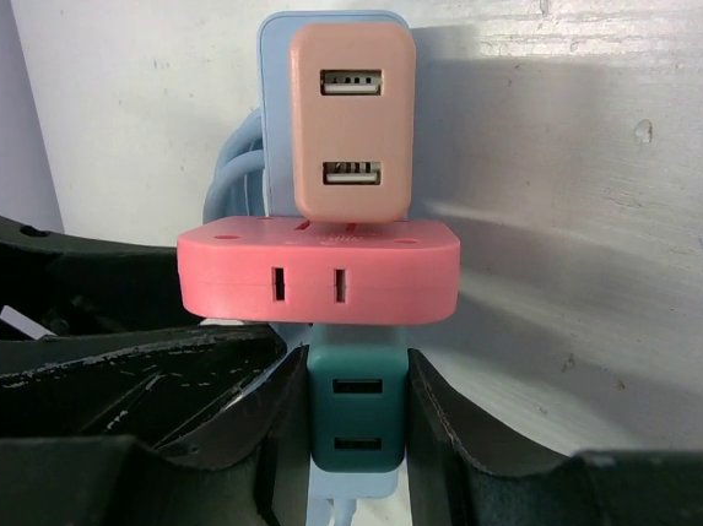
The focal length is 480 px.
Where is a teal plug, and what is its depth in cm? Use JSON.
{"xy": [358, 364], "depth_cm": 11.8}
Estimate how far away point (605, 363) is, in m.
0.132
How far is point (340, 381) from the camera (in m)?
0.112
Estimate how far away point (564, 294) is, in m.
0.136
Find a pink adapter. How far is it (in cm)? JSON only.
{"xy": [249, 269], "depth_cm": 10.0}
